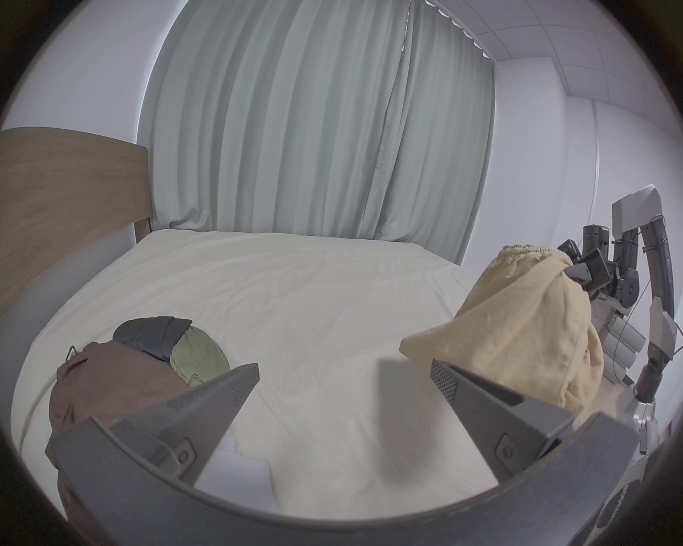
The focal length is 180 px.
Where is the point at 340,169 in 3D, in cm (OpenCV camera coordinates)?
(-0.2, -67.4, 109.7)

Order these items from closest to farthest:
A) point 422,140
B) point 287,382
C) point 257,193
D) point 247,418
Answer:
point 247,418, point 287,382, point 257,193, point 422,140

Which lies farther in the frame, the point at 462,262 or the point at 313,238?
the point at 462,262

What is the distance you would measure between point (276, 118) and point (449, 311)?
4.046ft

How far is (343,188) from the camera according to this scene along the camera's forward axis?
3.876 feet

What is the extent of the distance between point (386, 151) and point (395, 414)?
138.2 centimetres

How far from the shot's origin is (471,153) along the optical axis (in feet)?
4.45

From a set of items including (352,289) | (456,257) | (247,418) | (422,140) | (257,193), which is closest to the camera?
(247,418)

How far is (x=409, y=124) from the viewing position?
1074mm

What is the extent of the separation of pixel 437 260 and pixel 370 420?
1195 mm

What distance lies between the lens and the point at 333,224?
1273 mm

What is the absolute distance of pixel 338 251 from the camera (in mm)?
948

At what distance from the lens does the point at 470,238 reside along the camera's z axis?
1779mm

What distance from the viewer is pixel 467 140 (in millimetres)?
1286

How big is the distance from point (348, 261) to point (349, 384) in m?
0.60

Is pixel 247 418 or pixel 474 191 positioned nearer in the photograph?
pixel 247 418

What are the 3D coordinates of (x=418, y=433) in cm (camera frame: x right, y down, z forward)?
(11.5, 23.7, 20.7)

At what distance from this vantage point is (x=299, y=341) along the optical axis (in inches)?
13.63

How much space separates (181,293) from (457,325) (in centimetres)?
58.3

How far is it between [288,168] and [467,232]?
74.29 inches

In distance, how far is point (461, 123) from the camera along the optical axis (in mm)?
1189

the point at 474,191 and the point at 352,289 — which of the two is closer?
the point at 352,289

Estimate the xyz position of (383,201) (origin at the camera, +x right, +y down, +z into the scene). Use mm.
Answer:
(328, -566, 1369)
